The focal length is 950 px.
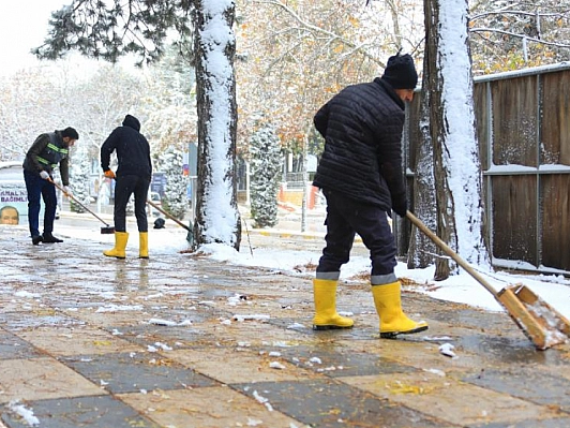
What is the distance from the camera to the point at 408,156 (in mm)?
11409

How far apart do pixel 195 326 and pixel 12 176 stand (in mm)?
25500

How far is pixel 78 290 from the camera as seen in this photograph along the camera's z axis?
7.85m

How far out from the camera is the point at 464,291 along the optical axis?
7812mm

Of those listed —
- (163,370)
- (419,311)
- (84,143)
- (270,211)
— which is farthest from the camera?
(84,143)

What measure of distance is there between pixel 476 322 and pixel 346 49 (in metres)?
20.1

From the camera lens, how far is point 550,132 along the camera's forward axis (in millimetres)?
9443

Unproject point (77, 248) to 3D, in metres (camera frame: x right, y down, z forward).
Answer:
(-2.79, 0.46, 12.73)

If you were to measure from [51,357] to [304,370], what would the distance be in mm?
1276

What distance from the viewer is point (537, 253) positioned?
9.57 metres

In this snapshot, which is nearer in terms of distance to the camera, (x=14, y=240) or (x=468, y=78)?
(x=468, y=78)

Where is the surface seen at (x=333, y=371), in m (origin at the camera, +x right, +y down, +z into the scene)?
(0.23, 0.74, 4.49)

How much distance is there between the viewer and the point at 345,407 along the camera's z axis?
3.79 metres

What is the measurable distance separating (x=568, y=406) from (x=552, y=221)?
19.1 ft

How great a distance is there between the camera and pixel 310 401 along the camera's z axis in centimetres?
386

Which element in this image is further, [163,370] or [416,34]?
[416,34]

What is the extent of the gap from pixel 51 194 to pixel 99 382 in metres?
9.51

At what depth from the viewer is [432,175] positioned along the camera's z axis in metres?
9.71

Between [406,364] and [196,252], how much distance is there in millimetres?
7556

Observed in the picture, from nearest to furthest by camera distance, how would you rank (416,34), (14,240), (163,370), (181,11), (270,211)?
(163,370) < (14,240) < (181,11) < (416,34) < (270,211)

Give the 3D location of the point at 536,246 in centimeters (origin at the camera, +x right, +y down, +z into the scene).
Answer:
(250, 32, 958)

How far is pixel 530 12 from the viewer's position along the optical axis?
2228 centimetres
